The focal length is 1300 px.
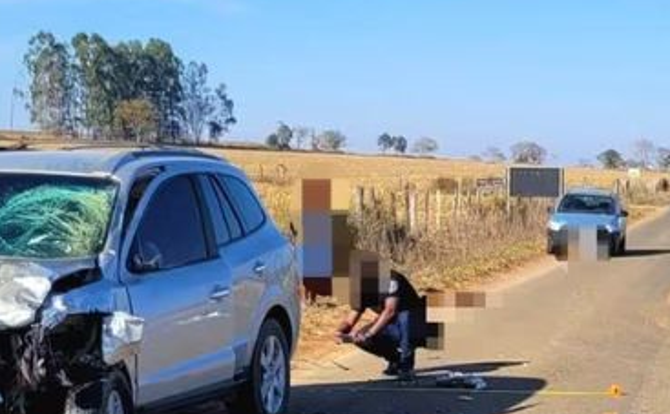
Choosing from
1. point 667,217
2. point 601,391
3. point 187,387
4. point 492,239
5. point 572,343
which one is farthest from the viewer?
point 667,217

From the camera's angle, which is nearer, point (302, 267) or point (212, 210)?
point (212, 210)

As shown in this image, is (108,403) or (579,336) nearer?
(108,403)

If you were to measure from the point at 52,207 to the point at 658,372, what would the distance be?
6.71m

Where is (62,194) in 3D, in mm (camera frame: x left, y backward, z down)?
(1549, -7319, -75)

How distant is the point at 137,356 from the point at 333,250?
18.4ft

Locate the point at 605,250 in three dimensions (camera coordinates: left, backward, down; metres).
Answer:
(-6.14, -30.42, 1.01)

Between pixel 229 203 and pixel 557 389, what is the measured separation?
147 inches

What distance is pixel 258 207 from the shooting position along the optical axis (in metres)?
9.43

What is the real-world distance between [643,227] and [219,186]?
4358cm

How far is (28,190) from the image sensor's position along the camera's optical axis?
24.2ft

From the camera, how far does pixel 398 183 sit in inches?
1465

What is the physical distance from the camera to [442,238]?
28489mm

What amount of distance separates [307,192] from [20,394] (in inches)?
316

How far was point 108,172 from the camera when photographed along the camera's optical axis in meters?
7.48

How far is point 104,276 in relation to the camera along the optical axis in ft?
21.7

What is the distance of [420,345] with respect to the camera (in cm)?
1171

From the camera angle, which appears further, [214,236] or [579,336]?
[579,336]

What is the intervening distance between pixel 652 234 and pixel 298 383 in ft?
113

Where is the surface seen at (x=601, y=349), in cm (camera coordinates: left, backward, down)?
(-278, -1392, 150)

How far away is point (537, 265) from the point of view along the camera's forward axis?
2862 cm

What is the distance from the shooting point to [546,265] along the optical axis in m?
28.7

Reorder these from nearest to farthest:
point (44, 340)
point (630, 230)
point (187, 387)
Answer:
point (44, 340), point (187, 387), point (630, 230)
